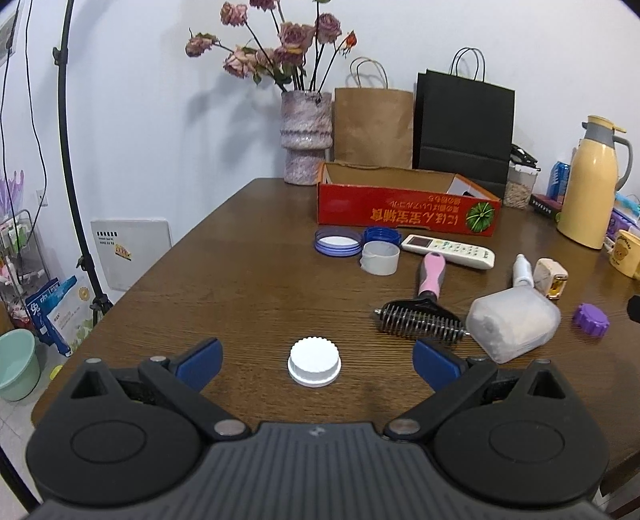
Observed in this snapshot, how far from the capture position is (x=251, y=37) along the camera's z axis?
63.0cm

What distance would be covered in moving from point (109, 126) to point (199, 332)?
983mm

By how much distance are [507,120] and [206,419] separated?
0.819 meters

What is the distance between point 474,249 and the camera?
370 mm

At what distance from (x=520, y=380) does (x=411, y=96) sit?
0.751m

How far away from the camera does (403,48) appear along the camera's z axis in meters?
0.613

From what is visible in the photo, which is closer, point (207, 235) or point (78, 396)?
point (78, 396)

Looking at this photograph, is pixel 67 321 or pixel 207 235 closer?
pixel 207 235

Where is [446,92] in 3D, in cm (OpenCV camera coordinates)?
(30.3, -41.6, 57.7)

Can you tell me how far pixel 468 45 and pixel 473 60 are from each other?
0.049 metres

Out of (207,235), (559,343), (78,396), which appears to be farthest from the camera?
(207,235)

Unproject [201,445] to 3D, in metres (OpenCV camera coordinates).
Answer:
(-0.025, 0.037, 0.051)

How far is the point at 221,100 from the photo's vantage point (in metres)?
0.728

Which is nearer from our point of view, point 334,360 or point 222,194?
point 334,360

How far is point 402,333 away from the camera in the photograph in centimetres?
25.0

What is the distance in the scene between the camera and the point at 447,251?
1.210 ft

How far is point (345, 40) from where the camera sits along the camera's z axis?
0.463 m

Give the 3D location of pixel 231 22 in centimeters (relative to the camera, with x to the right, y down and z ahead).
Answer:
(-19.8, -55.4, 48.5)

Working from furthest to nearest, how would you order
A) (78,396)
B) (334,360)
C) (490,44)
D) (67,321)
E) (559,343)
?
1. (67,321)
2. (490,44)
3. (559,343)
4. (334,360)
5. (78,396)

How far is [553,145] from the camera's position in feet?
2.182

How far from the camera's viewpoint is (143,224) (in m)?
0.933

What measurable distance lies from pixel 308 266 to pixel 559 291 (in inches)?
13.26

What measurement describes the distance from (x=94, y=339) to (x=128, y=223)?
890 mm
